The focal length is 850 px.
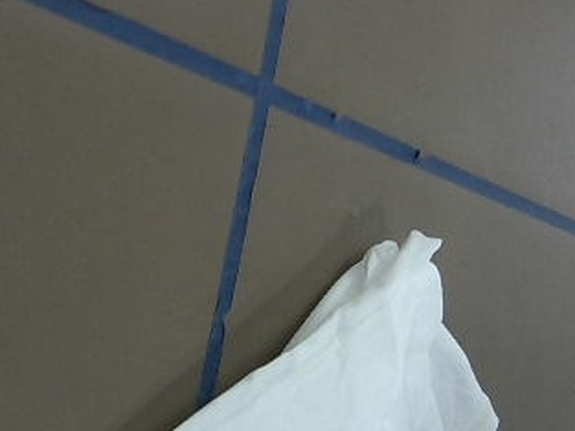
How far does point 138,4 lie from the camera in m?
0.318

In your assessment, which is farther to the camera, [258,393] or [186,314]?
[258,393]

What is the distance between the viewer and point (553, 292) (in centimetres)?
60.6

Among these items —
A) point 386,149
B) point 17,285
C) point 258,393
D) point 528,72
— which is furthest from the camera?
point 528,72

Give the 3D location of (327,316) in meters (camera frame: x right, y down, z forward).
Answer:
(0.019, 0.048, 0.413)

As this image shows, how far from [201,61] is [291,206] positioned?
0.084m

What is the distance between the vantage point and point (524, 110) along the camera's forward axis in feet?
1.829

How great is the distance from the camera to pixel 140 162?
1.064 ft

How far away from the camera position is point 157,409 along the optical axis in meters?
0.341

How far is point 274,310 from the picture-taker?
38.9 centimetres

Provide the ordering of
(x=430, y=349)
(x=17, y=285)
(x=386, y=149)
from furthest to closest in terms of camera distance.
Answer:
1. (x=430, y=349)
2. (x=386, y=149)
3. (x=17, y=285)

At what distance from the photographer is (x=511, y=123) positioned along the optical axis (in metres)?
0.545

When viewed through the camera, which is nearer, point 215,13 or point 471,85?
point 215,13

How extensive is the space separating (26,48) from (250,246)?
0.445 feet

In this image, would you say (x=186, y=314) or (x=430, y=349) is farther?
(x=430, y=349)

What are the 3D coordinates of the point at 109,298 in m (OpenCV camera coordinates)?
(-0.067, 0.031, 0.318)

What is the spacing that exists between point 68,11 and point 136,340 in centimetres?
12.7

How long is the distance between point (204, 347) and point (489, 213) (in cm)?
23.9

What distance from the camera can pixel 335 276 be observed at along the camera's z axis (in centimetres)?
42.1

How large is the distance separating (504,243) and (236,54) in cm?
25.9

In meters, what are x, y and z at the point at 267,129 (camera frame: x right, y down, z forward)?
(-0.009, -0.038, 0.377)

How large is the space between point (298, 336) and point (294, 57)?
5.04 inches

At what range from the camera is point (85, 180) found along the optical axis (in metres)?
0.306
